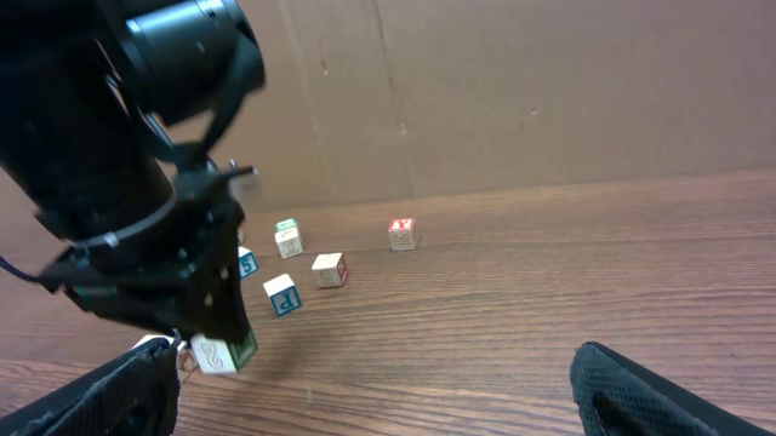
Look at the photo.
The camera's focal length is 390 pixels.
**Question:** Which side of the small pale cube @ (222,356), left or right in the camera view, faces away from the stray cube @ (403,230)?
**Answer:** left

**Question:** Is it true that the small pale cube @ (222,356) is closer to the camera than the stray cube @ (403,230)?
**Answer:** yes

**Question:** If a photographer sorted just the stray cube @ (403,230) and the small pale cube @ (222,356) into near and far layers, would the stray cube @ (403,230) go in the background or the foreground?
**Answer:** the background

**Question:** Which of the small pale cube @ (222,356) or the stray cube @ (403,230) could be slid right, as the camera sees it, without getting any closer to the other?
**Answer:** the stray cube

